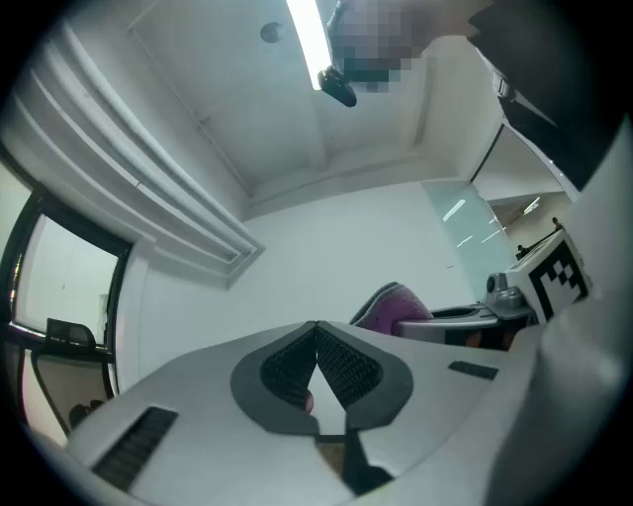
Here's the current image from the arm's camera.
distance camera to point [261, 236] - 1.63 m.
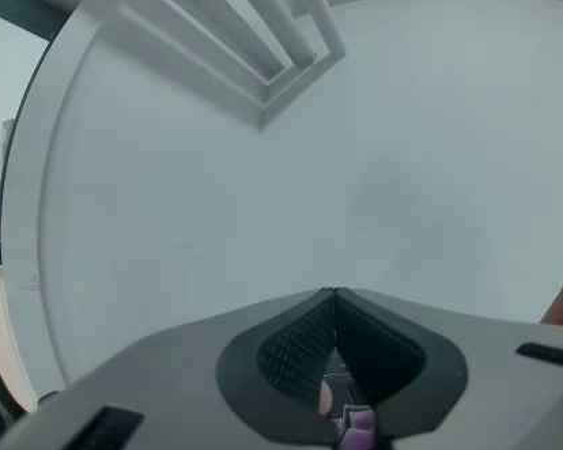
distance camera to point [384, 231] - 0.78 m.
